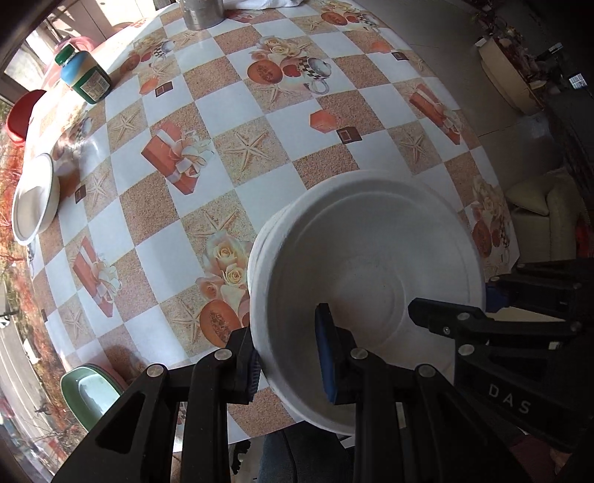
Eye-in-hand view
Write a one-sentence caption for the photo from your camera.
Black gripper jaws reach a big white bowl on a table with a checked, starfish-patterned cover.

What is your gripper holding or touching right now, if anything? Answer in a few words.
A large white bowl

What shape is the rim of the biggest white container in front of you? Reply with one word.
Round

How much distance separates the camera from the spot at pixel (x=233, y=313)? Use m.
0.21

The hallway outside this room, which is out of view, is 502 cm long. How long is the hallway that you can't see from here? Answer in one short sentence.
The hallway is 502 cm long.

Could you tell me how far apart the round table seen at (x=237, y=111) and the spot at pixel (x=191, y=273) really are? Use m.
0.18

